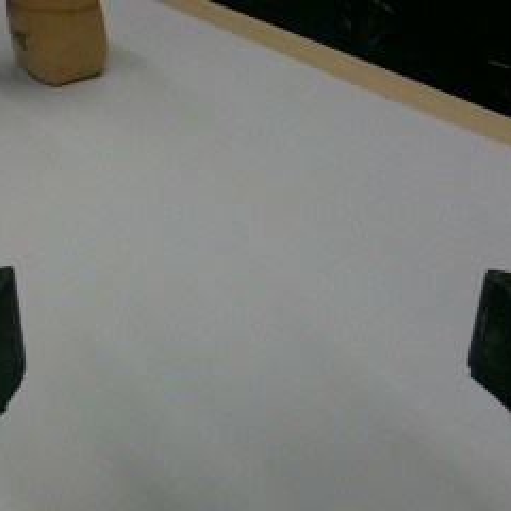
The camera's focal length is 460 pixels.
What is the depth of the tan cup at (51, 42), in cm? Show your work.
Real size ≈ 7.2 cm
Endpoints: (13, 42), (107, 42)
Size in the image = 107 - 13 = 94 px
Distance from the camera = focal length · real size / size in the image = 460 · 7.2 / 94 = 35.2 cm
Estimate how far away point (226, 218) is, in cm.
26.3
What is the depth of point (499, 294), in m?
0.084
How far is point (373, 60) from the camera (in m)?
1.818
